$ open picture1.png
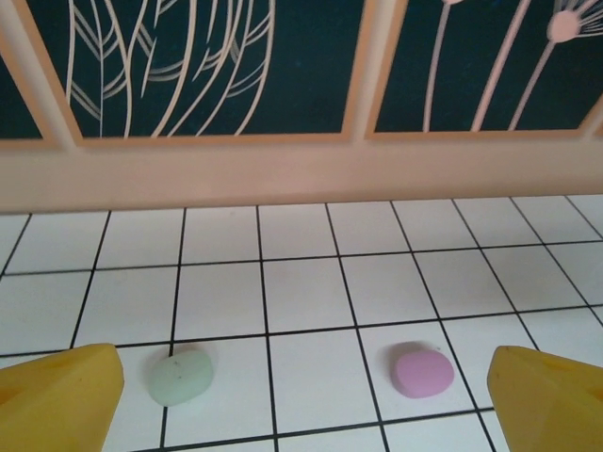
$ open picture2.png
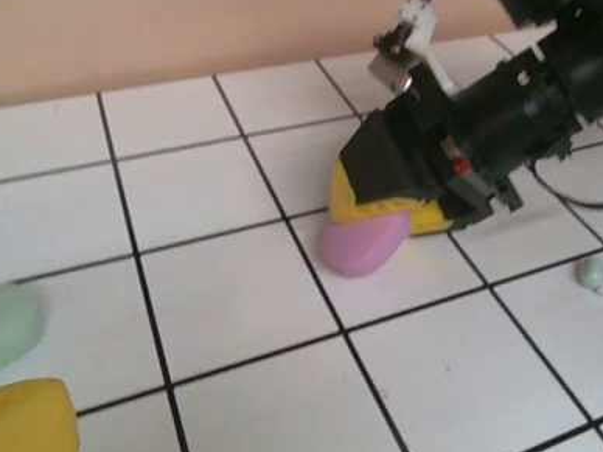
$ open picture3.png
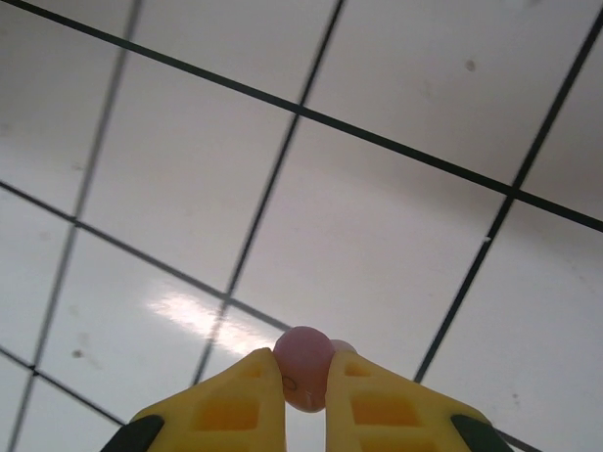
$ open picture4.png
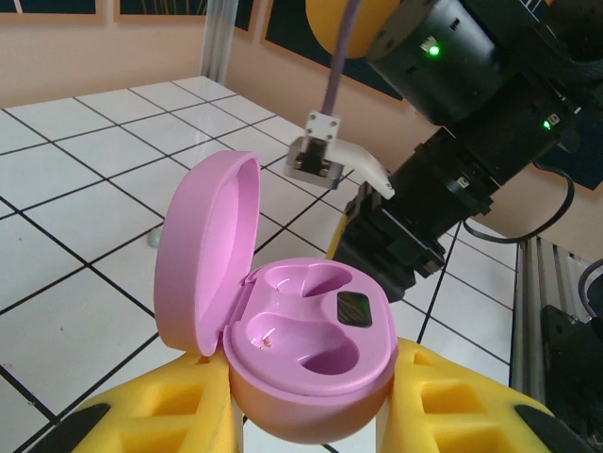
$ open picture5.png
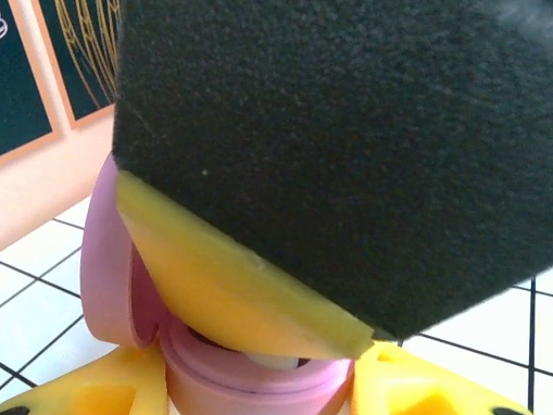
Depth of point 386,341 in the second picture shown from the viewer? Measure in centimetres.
roughly 35.3 centimeters
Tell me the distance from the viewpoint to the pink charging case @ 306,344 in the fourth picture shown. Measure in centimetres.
roughly 8.6 centimeters
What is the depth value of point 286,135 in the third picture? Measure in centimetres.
roughly 18.3 centimeters
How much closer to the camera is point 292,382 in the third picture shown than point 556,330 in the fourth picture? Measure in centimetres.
37.8 centimeters
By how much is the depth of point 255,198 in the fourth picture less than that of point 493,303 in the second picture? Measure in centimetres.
26.3 centimeters
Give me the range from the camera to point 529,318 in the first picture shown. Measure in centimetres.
roughly 44.0 centimeters
